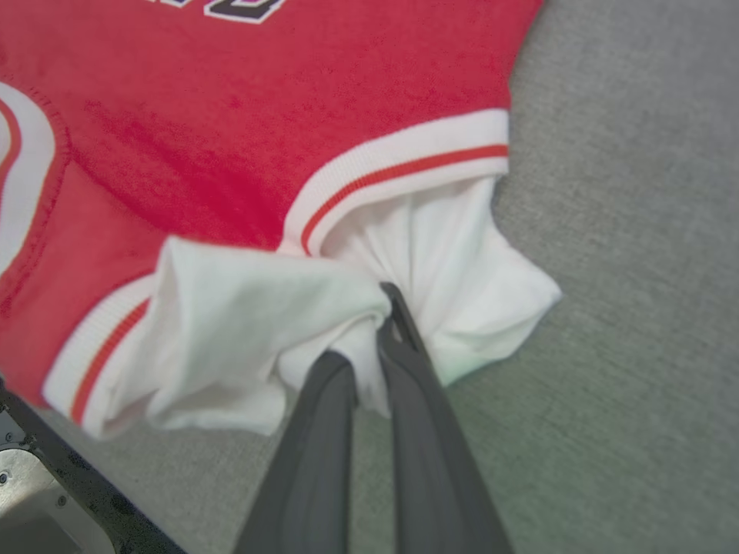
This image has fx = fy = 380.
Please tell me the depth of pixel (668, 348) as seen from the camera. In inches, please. about 4 in
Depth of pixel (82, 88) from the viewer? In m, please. about 0.13 m
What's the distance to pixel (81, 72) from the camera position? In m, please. about 0.13 m
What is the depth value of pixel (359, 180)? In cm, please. about 10 cm
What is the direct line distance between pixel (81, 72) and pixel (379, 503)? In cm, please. about 18 cm
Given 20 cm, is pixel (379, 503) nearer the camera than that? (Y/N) Y
